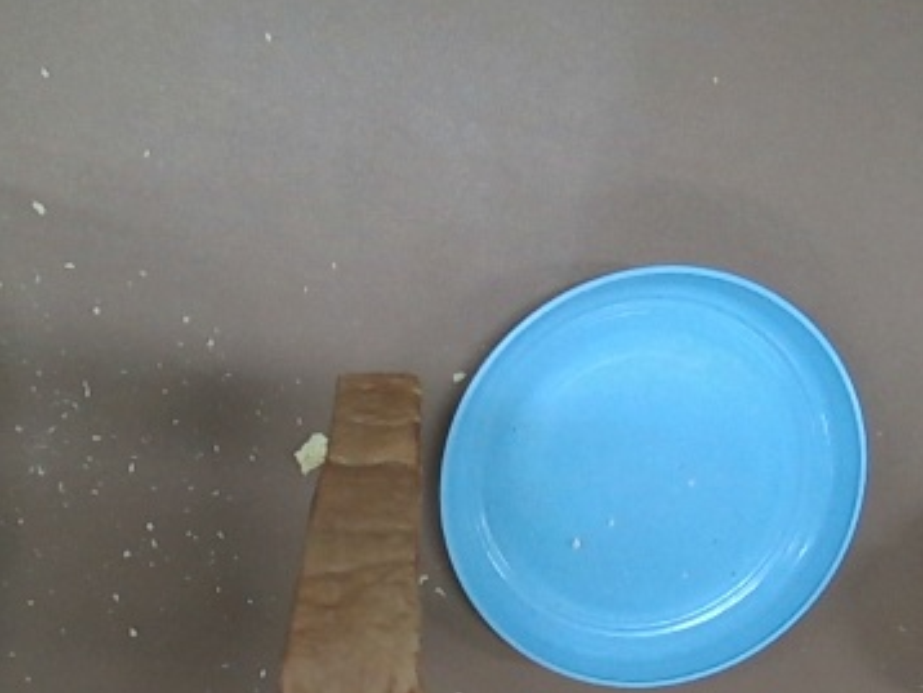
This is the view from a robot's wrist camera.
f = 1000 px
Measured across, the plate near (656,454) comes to 7.7 in.
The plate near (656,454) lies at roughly 18.4 in from the camera.
